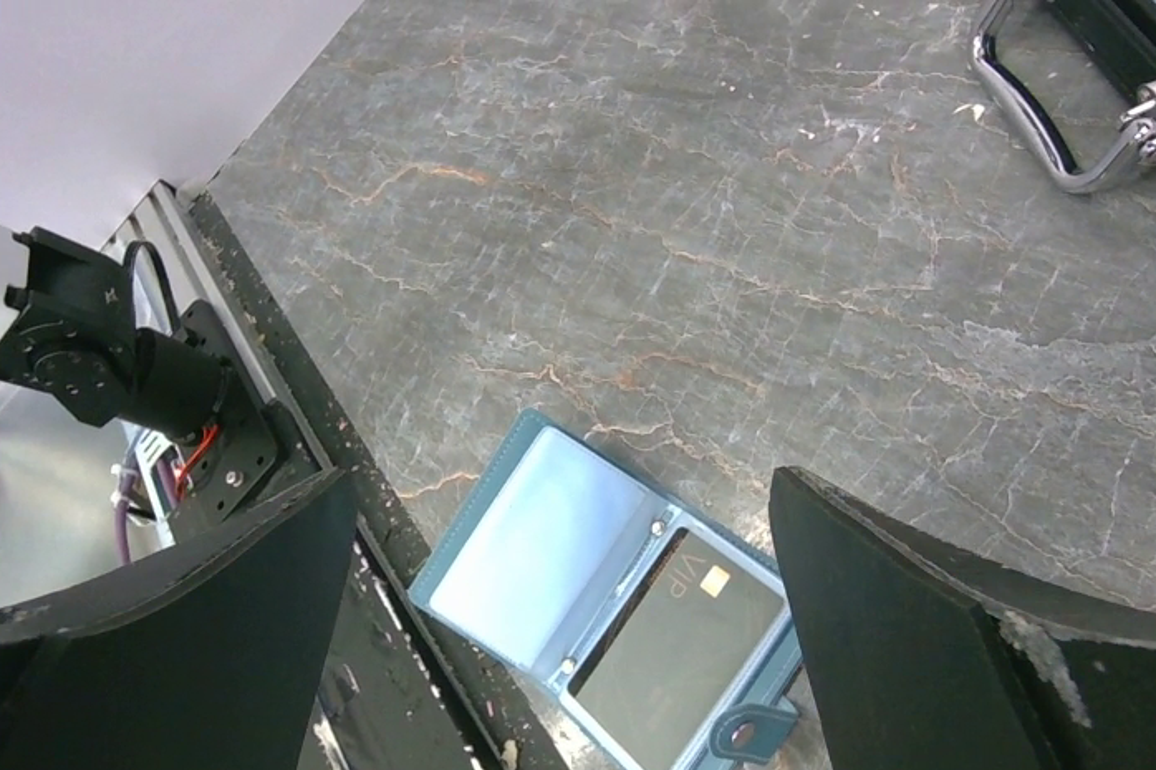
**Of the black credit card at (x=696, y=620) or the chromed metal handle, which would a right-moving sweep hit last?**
the chromed metal handle

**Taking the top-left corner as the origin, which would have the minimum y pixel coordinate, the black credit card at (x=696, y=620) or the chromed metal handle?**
the chromed metal handle

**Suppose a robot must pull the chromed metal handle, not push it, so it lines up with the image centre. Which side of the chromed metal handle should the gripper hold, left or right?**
left

